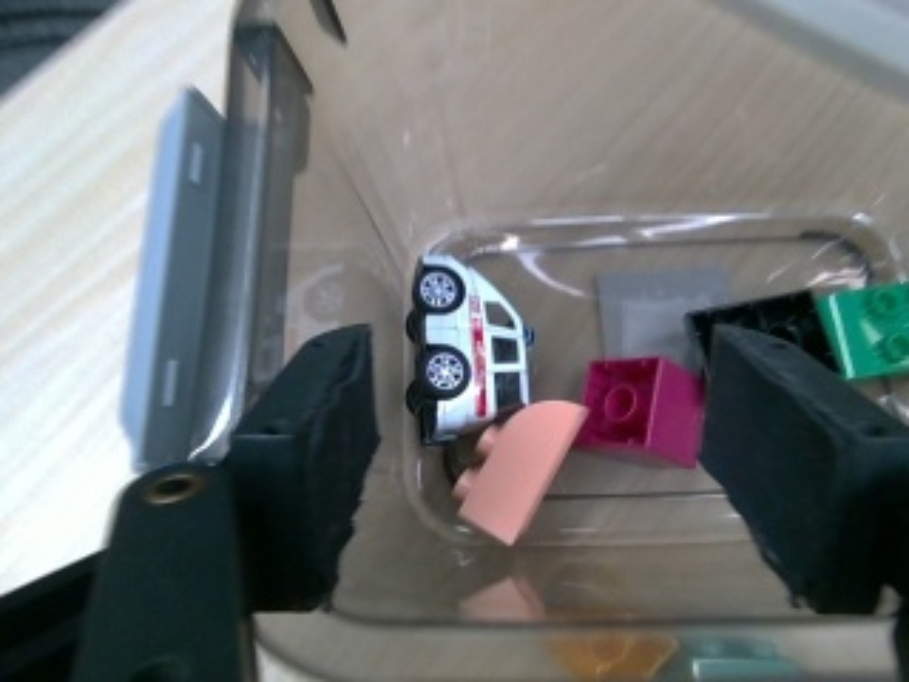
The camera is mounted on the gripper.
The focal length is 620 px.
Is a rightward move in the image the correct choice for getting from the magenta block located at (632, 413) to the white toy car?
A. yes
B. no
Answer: B.
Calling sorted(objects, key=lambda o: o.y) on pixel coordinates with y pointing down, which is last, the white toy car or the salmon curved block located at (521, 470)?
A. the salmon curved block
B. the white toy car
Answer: A.
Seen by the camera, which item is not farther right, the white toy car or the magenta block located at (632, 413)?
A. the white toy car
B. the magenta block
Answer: A.
